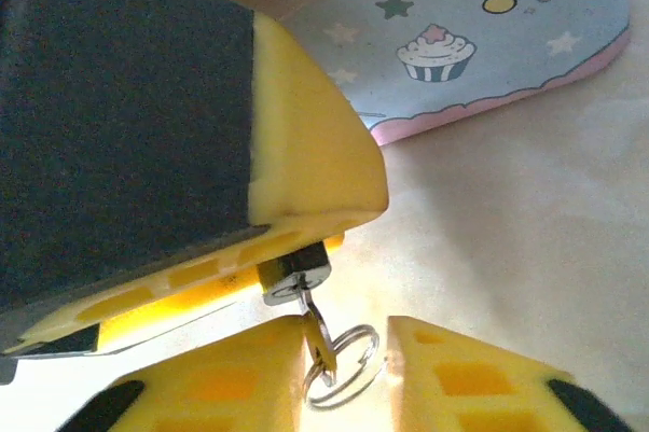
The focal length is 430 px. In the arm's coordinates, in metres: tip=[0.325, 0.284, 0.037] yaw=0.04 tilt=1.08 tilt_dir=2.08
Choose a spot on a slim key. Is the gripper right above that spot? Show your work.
Slim key: at (315, 329)
Going straight down, the gripper lands at: (348, 338)
Gap right in the picture ≈ -0.001 m
Gap up in the picture ≈ 0.002 m
Picture right, in the arm's axes = (cos(yaw), sin(yaw)) = (cos(0.04), sin(0.04)) = (0.999, 0.040)
Picture up, in the arm's axes = (-sin(yaw), cos(yaw)) = (-0.040, 0.999)
Move = gap right × picture right + gap up × picture up = -0.001 × (0.999, 0.040) + 0.002 × (-0.040, 0.999) = (-0.001, 0.002) m
New position = tip + move = (0.325, 0.284) + (-0.001, 0.002) = (0.324, 0.286) m
Length of the move = √((-0.001)² + 0.002²) = 0.002 m
Lined up (within 0.02 m)? 0.002 < 0.02, so yes
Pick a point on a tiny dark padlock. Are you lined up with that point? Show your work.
Tiny dark padlock: at (293, 272)
Going straight down, the gripper lands at: (348, 338)
Gap right in the picture ≈ 0.005 m (measured parallel to the ground, though from here the point appears left of the landing spot)
Gap up in the picture ≈ 0.010 m
Picture right, in the arm's axes = (cos(yaw), sin(yaw)) = (cos(0.04), sin(0.04)) = (0.999, 0.040)
Picture up, in the arm's axes = (-sin(yaw), cos(yaw)) = (-0.040, 0.999)
Move = gap right × picture right + gap up × picture up = 0.005 × (0.999, 0.040) + 0.010 × (-0.040, 0.999) = (0.005, 0.010) m
New position = tip + move = (0.325, 0.284) + (0.005, 0.010) = (0.330, 0.294) m
Length of the move = √(0.005² + 0.010²) = 0.011 m
Lined up (within 0.02 m)? 0.011 < 0.02, so yes
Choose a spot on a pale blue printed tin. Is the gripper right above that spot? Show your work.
Pale blue printed tin: at (485, 23)
Going straight down, the gripper lands at: (348, 338)
Gap right in the picture ≈ 0.045 m
Gap up in the picture ≈ 0.056 m
Picture right, in the arm's axes = (cos(yaw), sin(yaw)) = (cos(0.04), sin(0.04)) = (0.999, 0.040)
Picture up, in the arm's axes = (-sin(yaw), cos(yaw)) = (-0.040, 0.999)
Move = gap right × picture right + gap up × picture up = 0.045 × (0.999, 0.040) + 0.056 × (-0.040, 0.999) = (0.043, 0.058) m
New position = tip + move = (0.325, 0.284) + (0.043, 0.058) = (0.368, 0.342) m
Length of the move = √(0.043² + 0.058²) = 0.072 m
Lined up (within 0.02 m)? 0.072 ≥ 0.02, so no
